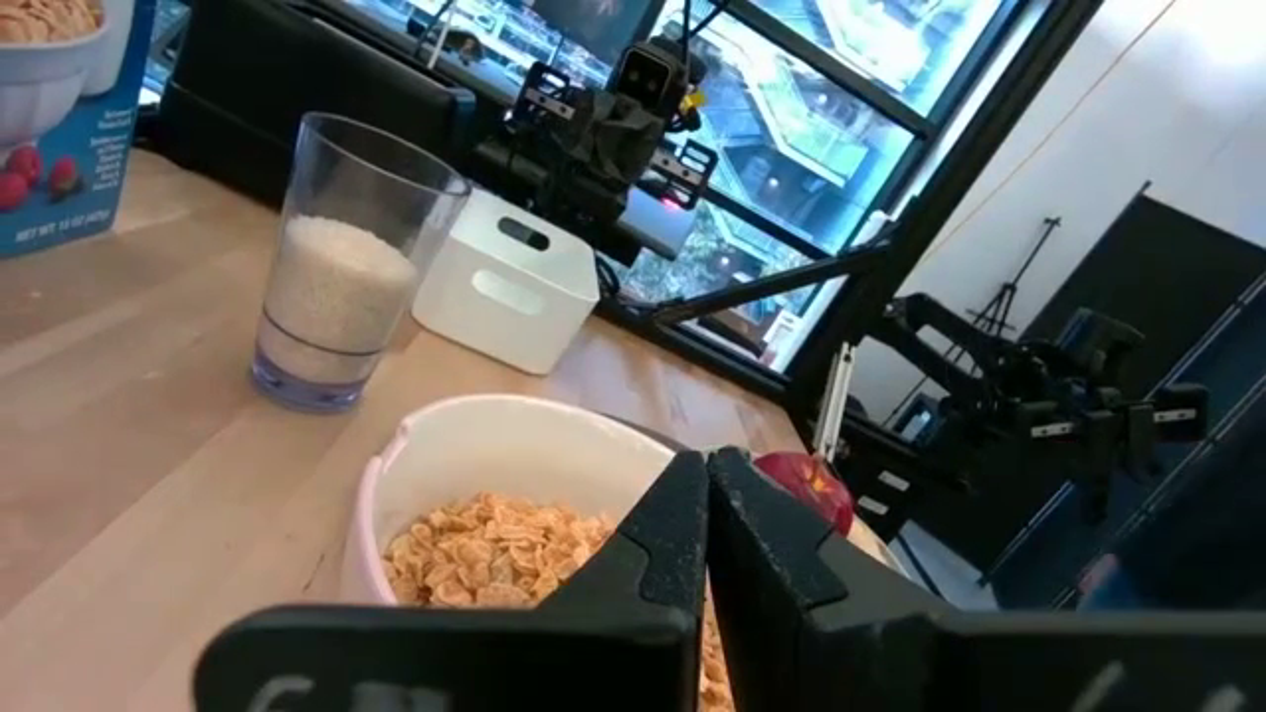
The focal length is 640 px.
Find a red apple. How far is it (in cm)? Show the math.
Location: (798, 471)
Edges: (775, 453), (853, 514)
Size in the image = sqrt((853 - 775)^2 + (514 - 453)^2) = 99 px
True size: about 6.2 cm
Distance from the camera = focal length * true size / size in the image = 640 * 6.2 / 99 = 40.1 cm
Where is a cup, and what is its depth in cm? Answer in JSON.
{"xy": [376, 194], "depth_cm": 30.3}
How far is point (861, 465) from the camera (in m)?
0.87
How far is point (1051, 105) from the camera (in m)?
2.83
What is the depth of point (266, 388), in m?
0.35
